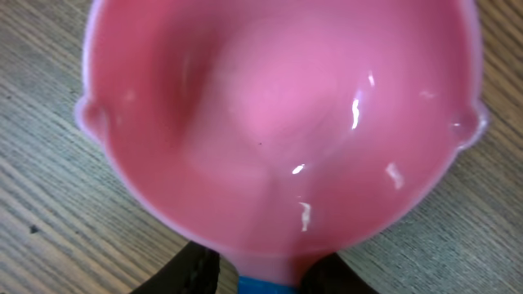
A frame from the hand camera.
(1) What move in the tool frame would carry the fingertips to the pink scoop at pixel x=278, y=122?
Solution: Right by 0.006 metres, up by 0.042 metres, forward by 0.008 metres
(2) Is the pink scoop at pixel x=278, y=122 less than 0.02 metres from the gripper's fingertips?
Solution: No
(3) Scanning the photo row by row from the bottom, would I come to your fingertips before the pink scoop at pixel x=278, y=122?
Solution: Yes
